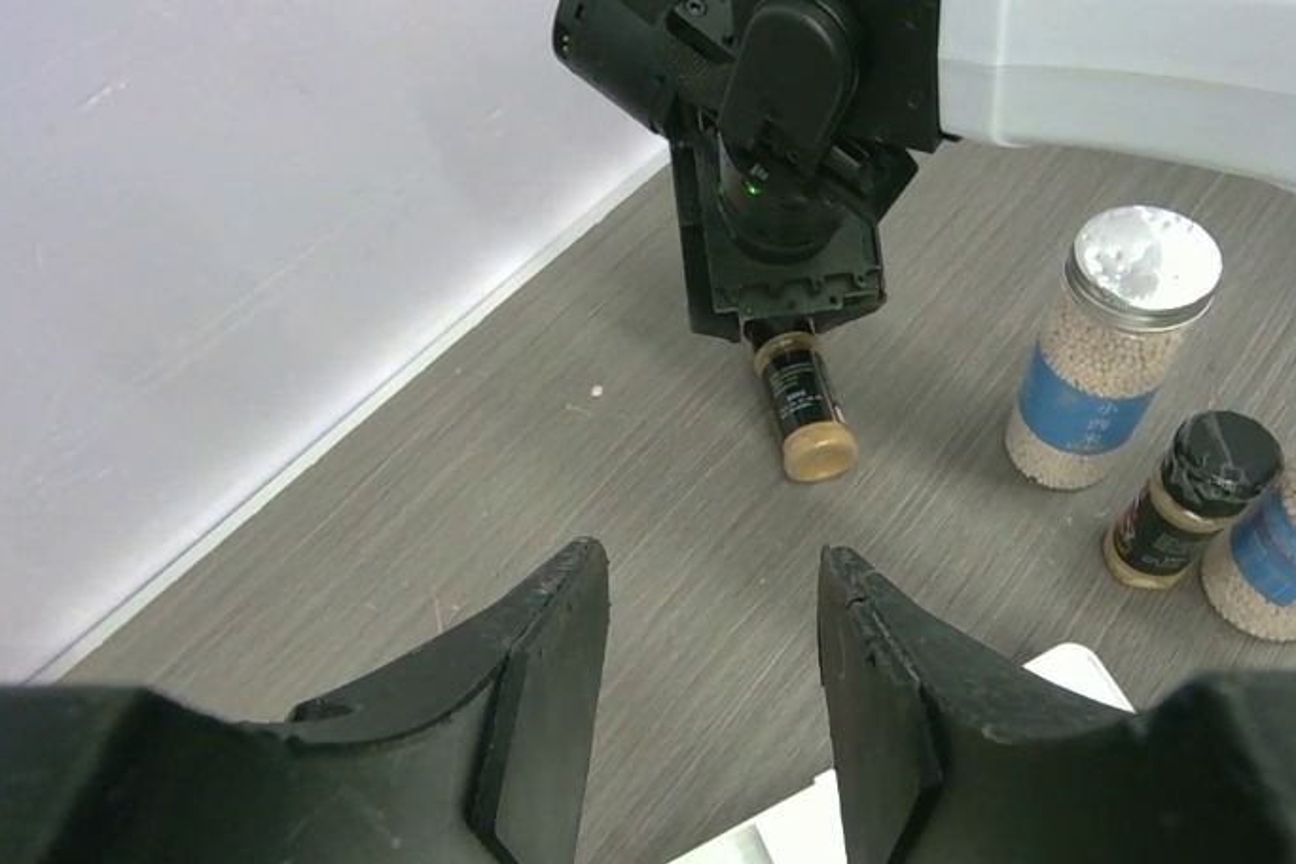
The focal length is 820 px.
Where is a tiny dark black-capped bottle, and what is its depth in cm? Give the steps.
Position in the image: (1217, 472)
Edge pixels: (1158, 469), (1220, 531)
Apparent size = √((1220 - 1158)² + (531 - 469)²) = 88 px
Actual size ≈ 3.7 cm
Depth = focal length · actual size / apparent size = 820 · 3.7 / 88 = 34.5 cm
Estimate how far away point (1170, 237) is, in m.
0.330
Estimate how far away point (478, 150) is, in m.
0.509
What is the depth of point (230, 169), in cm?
40.4
